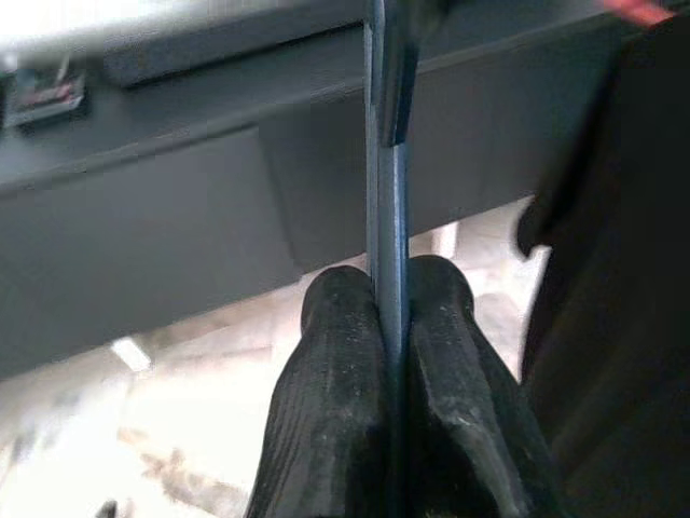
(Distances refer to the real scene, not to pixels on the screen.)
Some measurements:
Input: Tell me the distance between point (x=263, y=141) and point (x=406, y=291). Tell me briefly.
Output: approx 53.3 centimetres
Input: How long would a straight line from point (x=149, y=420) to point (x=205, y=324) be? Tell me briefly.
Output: ~23.9 centimetres
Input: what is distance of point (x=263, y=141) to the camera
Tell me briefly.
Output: It's about 56.9 centimetres away.
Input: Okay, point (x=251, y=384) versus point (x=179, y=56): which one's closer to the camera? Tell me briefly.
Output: Pretty sure it's point (x=179, y=56).
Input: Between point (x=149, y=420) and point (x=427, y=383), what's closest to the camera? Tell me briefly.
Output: Point (x=427, y=383) is closer.
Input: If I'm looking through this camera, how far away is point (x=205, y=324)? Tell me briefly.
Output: Somewhere near 105.3 centimetres.
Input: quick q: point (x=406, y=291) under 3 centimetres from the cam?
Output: No.
